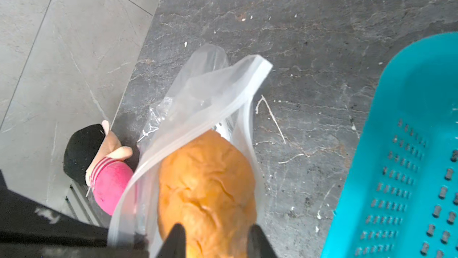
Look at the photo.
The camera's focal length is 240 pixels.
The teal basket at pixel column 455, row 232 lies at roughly 19 centimetres from the camera.
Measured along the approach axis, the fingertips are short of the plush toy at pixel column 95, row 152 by 29 centimetres.
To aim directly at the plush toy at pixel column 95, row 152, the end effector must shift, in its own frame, down.
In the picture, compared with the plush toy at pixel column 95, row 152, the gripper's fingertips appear lower.
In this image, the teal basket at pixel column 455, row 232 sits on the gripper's right.
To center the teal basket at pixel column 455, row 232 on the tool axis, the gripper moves 18 centimetres to the right and 9 centimetres down.
